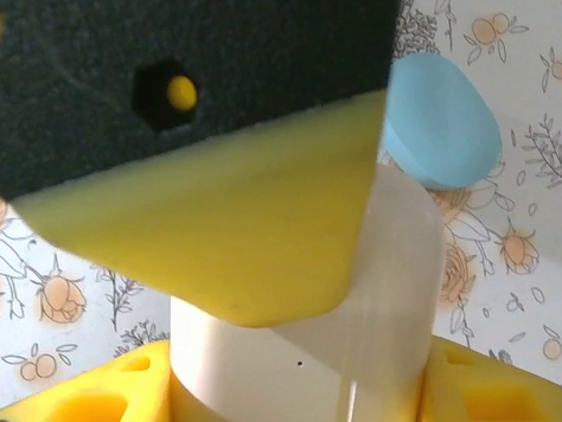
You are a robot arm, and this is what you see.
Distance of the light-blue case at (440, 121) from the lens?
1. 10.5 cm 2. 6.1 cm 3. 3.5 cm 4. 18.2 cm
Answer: 4
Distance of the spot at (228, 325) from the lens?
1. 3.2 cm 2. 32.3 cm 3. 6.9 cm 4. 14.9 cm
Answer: 3
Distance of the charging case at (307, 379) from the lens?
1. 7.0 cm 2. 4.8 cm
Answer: 1
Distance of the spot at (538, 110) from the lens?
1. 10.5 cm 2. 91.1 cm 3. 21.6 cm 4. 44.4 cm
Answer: 3
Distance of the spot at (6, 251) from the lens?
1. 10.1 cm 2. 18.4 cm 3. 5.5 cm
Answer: 2
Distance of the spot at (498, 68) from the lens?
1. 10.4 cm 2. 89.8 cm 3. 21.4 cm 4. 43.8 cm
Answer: 3
